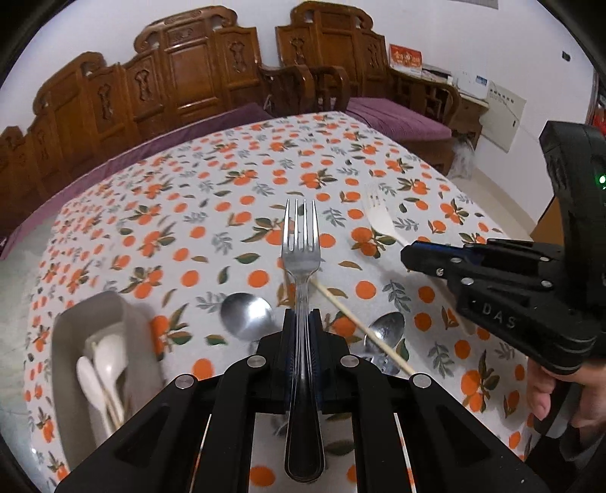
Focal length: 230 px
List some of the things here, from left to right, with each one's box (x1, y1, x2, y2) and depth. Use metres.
1. purple seat cushion: [0, 103, 272, 260], 0.875 m
2. silver metal spoon: [220, 293, 278, 342], 0.196 m
3. wooden chopstick: [310, 277, 416, 376], 0.178 m
4. purple seat cushion: [346, 97, 452, 142], 0.762 m
5. silver metal spoon: [363, 312, 405, 375], 0.190 m
6. clear plastic bag: [447, 137, 475, 180], 1.258 m

